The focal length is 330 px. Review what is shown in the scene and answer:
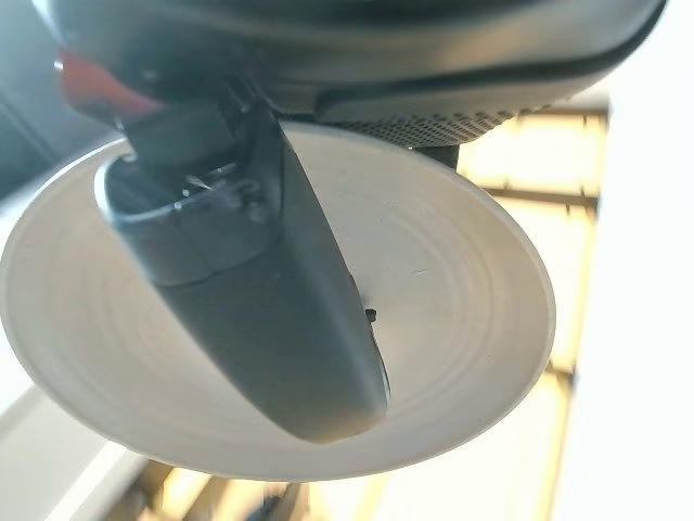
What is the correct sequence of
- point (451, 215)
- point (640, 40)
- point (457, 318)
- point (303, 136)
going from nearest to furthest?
point (640, 40)
point (303, 136)
point (451, 215)
point (457, 318)

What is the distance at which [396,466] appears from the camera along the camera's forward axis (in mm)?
173

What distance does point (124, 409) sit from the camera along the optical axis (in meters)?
0.171

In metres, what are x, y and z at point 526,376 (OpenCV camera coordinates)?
(0.083, 0.048, 0.149)

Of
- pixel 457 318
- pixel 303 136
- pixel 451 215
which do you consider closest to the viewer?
pixel 303 136

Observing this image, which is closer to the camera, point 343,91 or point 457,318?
point 343,91

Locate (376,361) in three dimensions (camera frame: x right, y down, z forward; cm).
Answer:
(0.7, 2.0, 7.1)

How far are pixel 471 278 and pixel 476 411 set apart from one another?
0.263ft

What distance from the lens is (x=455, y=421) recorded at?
174mm

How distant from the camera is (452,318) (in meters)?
0.154

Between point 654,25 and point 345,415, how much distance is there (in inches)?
3.29

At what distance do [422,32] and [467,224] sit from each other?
0.272ft

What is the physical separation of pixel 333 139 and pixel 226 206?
3.4 cm

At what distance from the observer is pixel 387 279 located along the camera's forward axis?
0.463 feet

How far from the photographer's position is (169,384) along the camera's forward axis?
167 millimetres

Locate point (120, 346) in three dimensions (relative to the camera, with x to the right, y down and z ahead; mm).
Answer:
(-105, 36, 153)

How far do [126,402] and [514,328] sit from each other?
0.195 m

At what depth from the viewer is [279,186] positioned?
0.048 m

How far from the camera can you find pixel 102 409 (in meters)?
0.166

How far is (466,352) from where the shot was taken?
162 mm

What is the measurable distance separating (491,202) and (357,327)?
0.070 meters

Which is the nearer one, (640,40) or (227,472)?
(640,40)

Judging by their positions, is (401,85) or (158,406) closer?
(401,85)
